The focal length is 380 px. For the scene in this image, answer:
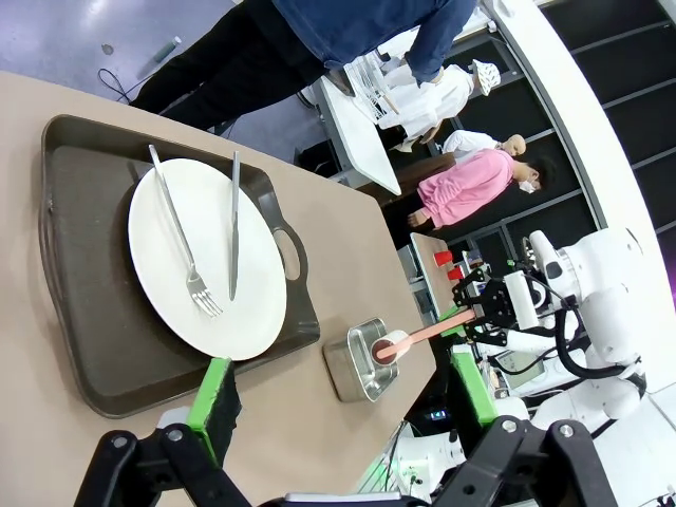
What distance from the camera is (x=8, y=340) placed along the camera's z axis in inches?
8.28

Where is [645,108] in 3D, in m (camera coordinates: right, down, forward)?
(3.722, -1.820, 3.285)

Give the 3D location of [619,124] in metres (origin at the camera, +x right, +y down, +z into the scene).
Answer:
(3.348, -1.603, 3.480)

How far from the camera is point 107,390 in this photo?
0.274 metres

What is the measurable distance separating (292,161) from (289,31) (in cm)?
188.8

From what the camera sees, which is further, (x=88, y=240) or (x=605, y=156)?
(x=605, y=156)

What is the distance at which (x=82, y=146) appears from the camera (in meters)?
0.323

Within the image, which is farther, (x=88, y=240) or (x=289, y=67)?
(x=289, y=67)

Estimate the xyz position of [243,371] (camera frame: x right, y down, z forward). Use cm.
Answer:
(-10.8, 12.9, 42.2)

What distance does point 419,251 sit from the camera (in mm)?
2124

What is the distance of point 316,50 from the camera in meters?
0.957

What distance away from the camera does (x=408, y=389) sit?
0.885 metres

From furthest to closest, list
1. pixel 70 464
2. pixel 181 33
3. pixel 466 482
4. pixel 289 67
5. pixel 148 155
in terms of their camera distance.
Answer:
pixel 181 33 → pixel 289 67 → pixel 148 155 → pixel 70 464 → pixel 466 482

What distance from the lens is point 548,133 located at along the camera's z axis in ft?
13.177

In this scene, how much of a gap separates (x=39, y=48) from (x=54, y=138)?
1415 millimetres

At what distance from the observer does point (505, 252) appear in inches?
176.54

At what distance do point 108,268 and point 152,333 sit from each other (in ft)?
0.249

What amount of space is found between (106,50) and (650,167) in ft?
16.912

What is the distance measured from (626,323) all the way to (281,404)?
0.523 metres

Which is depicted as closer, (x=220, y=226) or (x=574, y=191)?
(x=220, y=226)

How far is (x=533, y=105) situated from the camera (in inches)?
160.26

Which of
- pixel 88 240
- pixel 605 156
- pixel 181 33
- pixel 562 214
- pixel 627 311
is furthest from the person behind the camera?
pixel 562 214

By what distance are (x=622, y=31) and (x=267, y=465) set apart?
18.519 ft
